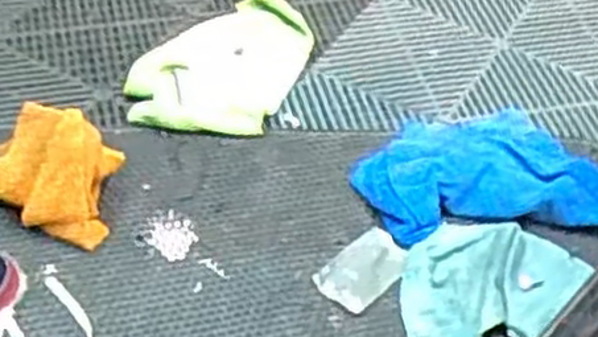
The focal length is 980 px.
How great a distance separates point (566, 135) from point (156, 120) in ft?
1.664

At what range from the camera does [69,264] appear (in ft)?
3.401

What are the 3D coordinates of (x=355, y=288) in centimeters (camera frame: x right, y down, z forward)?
(6.0, 12.8, 104.2)

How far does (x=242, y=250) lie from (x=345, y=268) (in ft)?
0.372

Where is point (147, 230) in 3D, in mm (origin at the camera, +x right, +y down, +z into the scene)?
(-167, 68, 1077)

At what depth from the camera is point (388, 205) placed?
109.0 centimetres

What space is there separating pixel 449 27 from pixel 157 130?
43.5cm

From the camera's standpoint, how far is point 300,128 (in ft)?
3.900

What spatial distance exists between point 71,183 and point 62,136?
6.0cm

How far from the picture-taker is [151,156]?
1.128 metres

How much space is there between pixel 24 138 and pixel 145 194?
146 mm

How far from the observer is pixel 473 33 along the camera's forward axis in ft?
4.358

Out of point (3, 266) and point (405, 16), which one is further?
point (405, 16)

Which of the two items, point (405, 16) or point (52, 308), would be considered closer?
point (52, 308)

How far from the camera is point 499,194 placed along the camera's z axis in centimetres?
110.6

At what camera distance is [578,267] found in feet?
3.445

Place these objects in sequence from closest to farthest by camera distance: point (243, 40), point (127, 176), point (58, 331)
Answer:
point (58, 331) < point (127, 176) < point (243, 40)

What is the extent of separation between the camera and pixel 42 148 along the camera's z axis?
1054 millimetres

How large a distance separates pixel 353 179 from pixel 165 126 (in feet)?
0.779

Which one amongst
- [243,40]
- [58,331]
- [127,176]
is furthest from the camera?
[243,40]

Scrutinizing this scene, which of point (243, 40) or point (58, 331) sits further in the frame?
point (243, 40)

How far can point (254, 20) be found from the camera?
50.70 inches

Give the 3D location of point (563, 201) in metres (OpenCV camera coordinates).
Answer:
(0.299, 0.037, 1.109)
